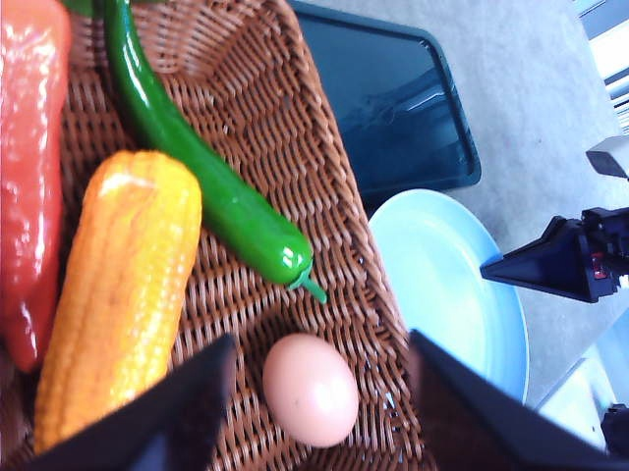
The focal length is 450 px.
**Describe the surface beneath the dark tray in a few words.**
A plain grey surface

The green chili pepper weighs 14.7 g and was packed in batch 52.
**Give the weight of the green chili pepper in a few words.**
14.7 g

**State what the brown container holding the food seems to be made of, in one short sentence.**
It seems to be made of woven wicker or a similar material.

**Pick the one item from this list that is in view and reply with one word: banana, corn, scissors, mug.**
Corn

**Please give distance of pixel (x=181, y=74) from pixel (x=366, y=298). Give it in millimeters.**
168 mm

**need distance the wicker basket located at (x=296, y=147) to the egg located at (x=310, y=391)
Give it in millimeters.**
130 mm

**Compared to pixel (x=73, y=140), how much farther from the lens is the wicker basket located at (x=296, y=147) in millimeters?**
41 mm

